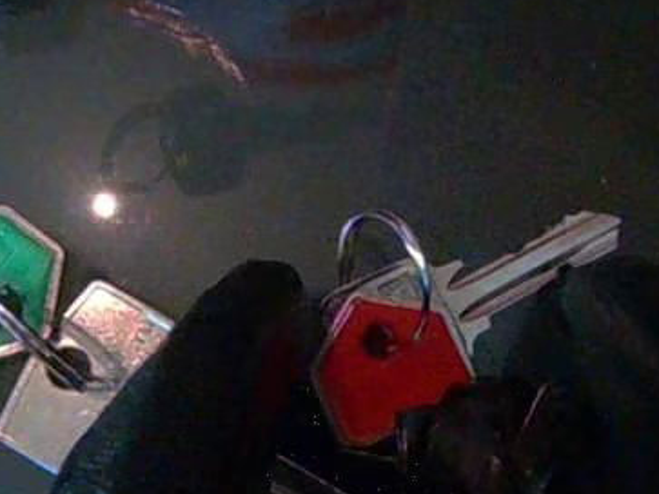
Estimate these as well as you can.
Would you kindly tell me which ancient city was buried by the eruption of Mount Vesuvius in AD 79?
Pompeii
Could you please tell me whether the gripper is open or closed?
The gripper appears to be open, with its dark fingers apart.
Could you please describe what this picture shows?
A close-up, dimly lit view shows metal keys with rings and coloured heads on a dark, shiny surface, with the dark fingers of a gripper in the foreground.
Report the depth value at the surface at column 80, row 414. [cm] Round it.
11
